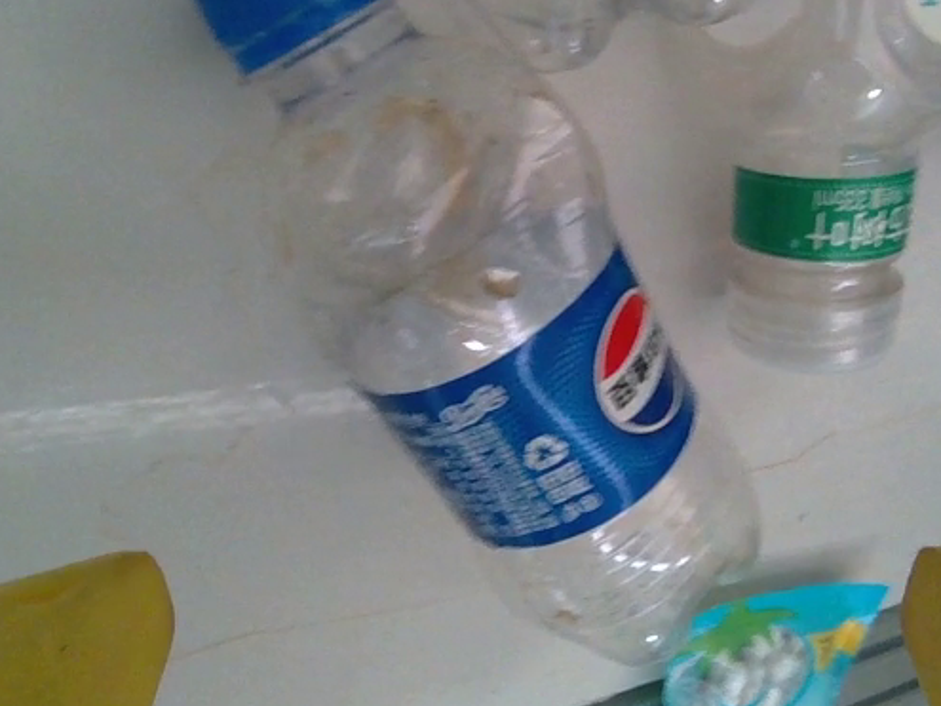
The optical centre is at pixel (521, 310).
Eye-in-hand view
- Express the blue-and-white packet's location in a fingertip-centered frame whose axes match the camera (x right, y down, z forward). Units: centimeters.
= (7.7, 8.5, 15.2)
